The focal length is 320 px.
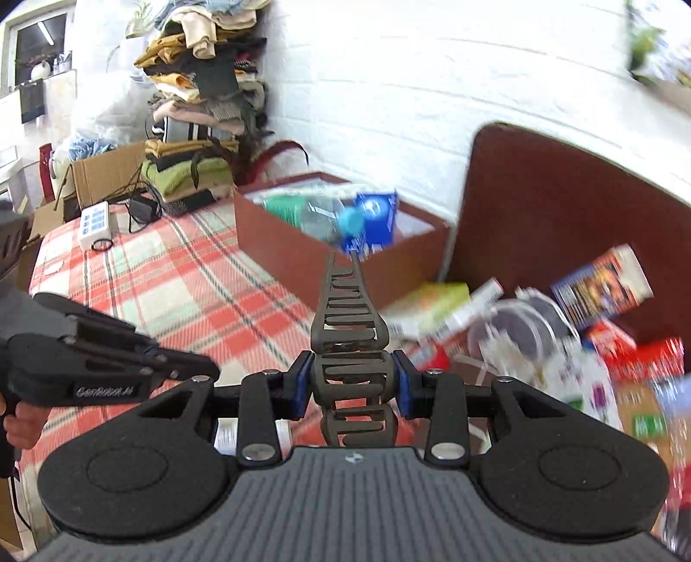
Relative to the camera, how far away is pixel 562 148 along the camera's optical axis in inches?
10.37

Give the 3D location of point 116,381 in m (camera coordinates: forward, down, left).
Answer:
(0.118, 0.049, 0.114)

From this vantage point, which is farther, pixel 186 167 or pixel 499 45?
pixel 186 167

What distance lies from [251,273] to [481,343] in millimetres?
337

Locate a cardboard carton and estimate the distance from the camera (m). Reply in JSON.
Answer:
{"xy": [103, 177], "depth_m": 0.751}

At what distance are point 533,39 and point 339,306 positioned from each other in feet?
1.165

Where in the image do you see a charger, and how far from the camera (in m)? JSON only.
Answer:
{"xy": [144, 210], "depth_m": 0.633}

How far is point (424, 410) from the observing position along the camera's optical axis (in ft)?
0.306

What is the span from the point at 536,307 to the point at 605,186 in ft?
0.492

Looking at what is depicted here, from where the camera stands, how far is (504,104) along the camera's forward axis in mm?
306

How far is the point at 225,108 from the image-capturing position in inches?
22.14

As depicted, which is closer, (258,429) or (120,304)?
(258,429)

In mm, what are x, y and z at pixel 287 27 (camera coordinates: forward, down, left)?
(495, -506, 136)

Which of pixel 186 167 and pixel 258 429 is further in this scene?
pixel 186 167

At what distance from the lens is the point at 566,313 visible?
0.992ft

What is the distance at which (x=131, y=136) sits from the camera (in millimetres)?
820

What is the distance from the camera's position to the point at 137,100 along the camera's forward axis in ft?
2.532

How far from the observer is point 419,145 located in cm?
41.7

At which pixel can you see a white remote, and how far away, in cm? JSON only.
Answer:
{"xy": [95, 225], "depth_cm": 53.3}

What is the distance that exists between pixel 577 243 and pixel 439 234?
0.179 metres
